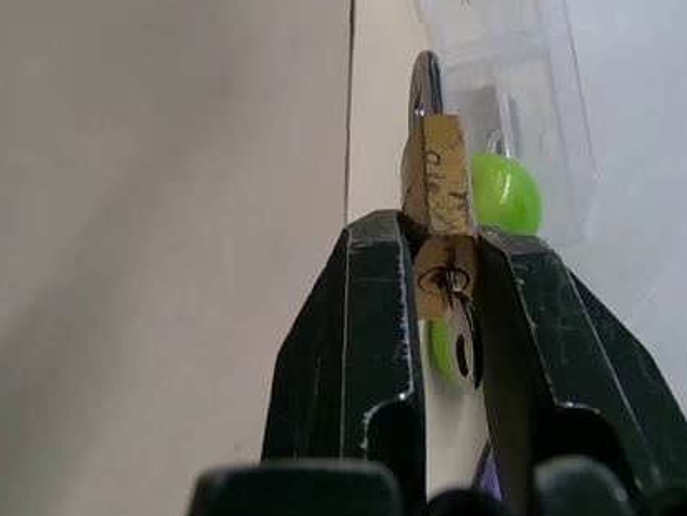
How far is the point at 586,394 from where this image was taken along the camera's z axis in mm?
62

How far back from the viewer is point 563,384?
2.45 inches

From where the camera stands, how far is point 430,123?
0.110 m

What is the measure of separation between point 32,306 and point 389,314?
0.417 feet

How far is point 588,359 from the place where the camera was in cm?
6.5

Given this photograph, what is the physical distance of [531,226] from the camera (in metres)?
0.408

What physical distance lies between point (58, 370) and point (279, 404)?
12.8 centimetres

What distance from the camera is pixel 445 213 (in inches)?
3.69

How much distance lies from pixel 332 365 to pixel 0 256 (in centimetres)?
12.4

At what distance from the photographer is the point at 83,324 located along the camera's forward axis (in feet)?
0.596

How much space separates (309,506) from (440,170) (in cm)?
6.1

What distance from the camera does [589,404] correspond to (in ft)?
0.200

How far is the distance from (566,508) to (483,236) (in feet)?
0.143

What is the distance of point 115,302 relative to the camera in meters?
0.192

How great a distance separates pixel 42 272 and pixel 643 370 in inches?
5.90

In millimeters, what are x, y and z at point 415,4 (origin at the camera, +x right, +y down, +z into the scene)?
(59, -208, 519)

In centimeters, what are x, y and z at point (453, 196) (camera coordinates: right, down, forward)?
(1.7, -0.9, 9.7)

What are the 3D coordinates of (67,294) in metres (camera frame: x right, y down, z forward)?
(-0.072, 0.009, 0.177)
